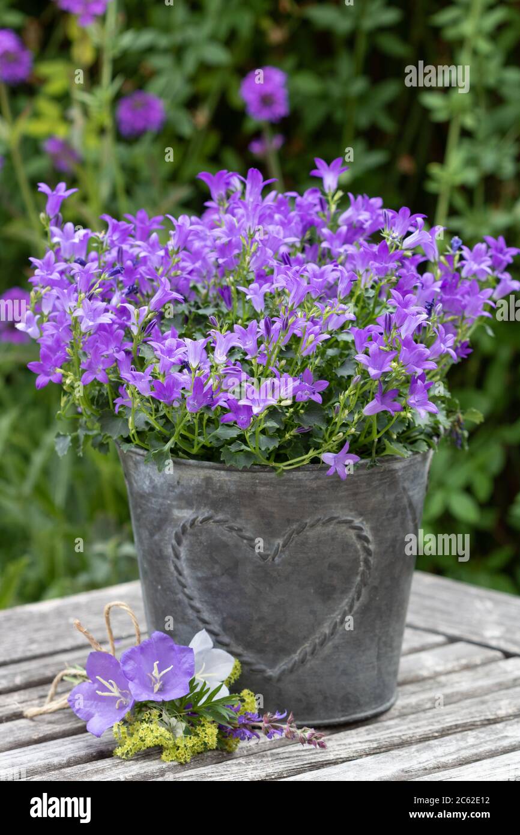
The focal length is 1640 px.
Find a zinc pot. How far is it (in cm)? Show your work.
Location: (284, 573)
Endpoints: (126, 486), (400, 636)
Size in pixels = √((400 - 126)² + (636 - 486)²) = 312 px
Actual size ≈ 16.1 cm
Distance from the camera = focal length · actual size / size in pixels = 1640 · 16.1 / 312 = 84.6 cm
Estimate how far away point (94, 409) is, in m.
0.849
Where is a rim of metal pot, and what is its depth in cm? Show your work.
Location: (271, 471)
Endpoints: (121, 453), (432, 453)
Size in pixels = 432 - 121 = 311 px
Actual size ≈ 15.7 cm
Distance from the camera = focal length · actual size / size in pixels = 1640 · 15.7 / 311 = 82.8 cm
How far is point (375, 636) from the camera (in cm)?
87.1
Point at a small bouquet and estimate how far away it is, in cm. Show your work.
Location: (168, 696)
Endpoints: (60, 674), (320, 734)
Size in pixels = √((320 - 60)² + (734 - 674)²) = 267 px
Actual size ≈ 13.4 cm
Distance from the camera = focal length · actual size / size in pixels = 1640 · 13.4 / 267 = 82.3 cm
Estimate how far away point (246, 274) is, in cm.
84.0
